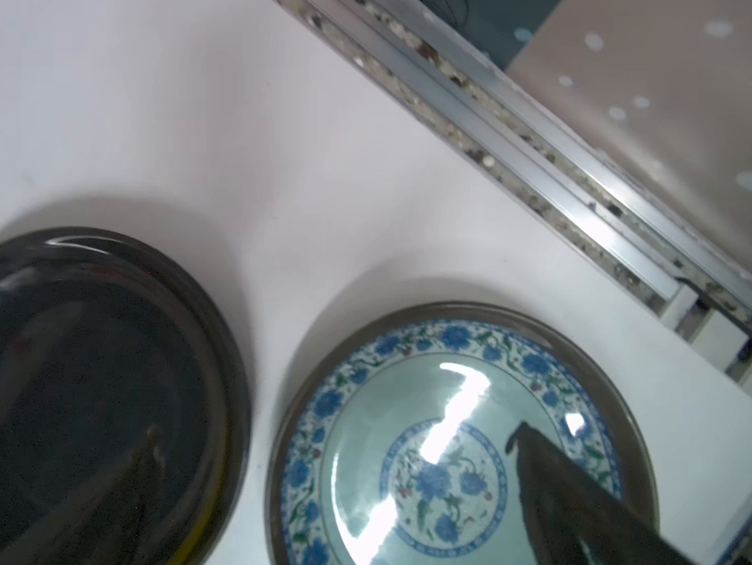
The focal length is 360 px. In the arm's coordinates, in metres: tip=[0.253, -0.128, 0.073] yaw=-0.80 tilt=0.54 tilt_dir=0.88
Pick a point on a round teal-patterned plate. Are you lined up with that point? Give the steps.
Round teal-patterned plate: pixel (393, 485)
Going straight down, the gripper lands at: (350, 384)
Error right in the image ≈ 0.018 m
Error up in the image ≈ -0.043 m
Image right, in the arm's axes = (cos(yaw), sin(yaw)) = (cos(-0.80), sin(-0.80)) = (0.697, -0.717)
Image up, in the arm's axes = (-sin(yaw), cos(yaw)) = (0.717, 0.697)
Move = error right · image right + error up · image up = 0.018 · (0.697, -0.717) + (-0.043) · (0.717, 0.697) = (-0.018, -0.043) m
Target = tip + move = (0.253, -0.128) + (-0.018, -0.043) = (0.235, -0.171) m
Distance to move = √((-0.018)² + (-0.043)²) = 0.047 m
Lined up (within 0.02 m)? 0.047 ≥ 0.02, so no
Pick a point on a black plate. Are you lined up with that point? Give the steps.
Black plate: pixel (69, 415)
Going straight down, the gripper lands at: (350, 384)
Error right in the image ≈ -0.126 m
Error up in the image ≈ -0.017 m
Image right, in the arm's axes = (cos(yaw), sin(yaw)) = (cos(-0.80), sin(-0.80)) = (0.697, -0.717)
Image up, in the arm's axes = (-sin(yaw), cos(yaw)) = (0.717, 0.697)
Move = error right · image right + error up · image up = -0.126 · (0.697, -0.717) + (-0.017) · (0.717, 0.697) = (-0.100, 0.078) m
Target = tip + move = (0.253, -0.128) + (-0.100, 0.078) = (0.153, -0.050) m
Distance to move = √((-0.100)² + 0.078²) = 0.127 m
Lined up (within 0.02 m)? 0.127 ≥ 0.02, so no
